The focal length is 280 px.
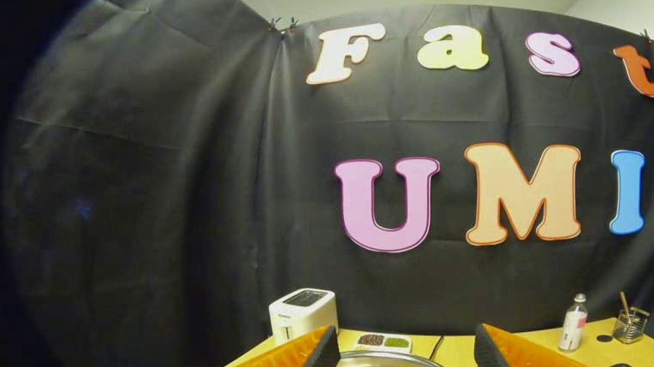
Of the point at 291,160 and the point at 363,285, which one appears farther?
the point at 291,160

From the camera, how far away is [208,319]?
717 mm

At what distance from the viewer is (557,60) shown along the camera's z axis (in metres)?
0.572

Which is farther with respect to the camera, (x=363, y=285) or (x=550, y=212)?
(x=363, y=285)

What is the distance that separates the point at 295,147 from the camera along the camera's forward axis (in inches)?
37.38

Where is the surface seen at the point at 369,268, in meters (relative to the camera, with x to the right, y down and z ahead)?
(0.120, 0.292, 0.788)

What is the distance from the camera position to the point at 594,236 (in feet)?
1.569

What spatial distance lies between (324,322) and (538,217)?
686 millimetres

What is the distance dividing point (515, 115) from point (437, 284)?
61.5 centimetres

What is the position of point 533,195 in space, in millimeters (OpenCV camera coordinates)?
(544, 27, 576)

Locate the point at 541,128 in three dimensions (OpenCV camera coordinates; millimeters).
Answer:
(590, -198, 587)

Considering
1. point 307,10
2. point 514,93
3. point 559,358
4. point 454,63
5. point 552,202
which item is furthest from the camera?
point 307,10

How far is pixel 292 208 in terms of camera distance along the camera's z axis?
0.918 m

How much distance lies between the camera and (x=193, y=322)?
662mm

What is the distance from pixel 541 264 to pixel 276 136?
1010 millimetres

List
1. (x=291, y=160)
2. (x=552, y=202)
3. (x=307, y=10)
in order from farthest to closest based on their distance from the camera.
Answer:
(x=307, y=10) → (x=291, y=160) → (x=552, y=202)

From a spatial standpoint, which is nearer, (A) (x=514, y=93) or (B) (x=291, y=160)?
(A) (x=514, y=93)

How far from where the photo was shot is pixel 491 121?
25.87 inches

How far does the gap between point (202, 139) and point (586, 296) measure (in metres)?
1.315

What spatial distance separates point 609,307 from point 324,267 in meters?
0.968

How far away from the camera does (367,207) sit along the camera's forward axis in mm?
803

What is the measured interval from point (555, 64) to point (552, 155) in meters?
0.384

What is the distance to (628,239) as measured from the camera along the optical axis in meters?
0.409
